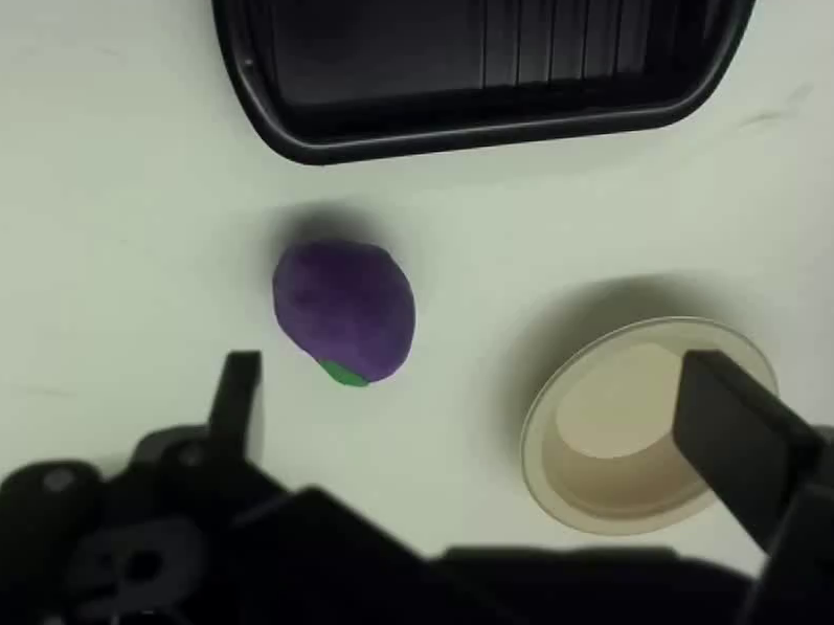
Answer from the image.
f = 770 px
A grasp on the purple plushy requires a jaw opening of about 7.1 cm.
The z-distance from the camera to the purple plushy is 37.0 cm.
